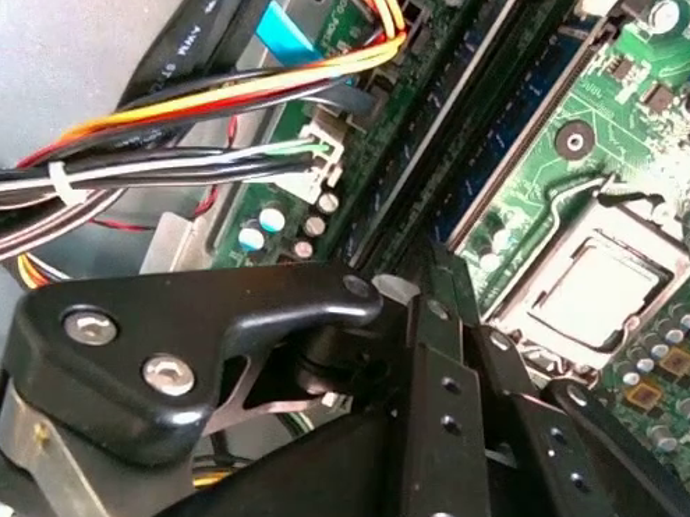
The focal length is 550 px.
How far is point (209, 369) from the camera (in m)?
0.078
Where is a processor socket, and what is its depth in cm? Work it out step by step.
Location: (593, 287)
Opposite edges: (536, 345), (654, 224)
Span in the image = sqrt((654 - 536)**2 + (345 - 224)**2) = 169 px
True span ~ 5.6 cm
Distance from the camera = focal length * true span / span in the image = 550 * 5.6 / 169 = 18.2 cm
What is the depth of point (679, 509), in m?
0.096
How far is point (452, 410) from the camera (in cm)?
8.9
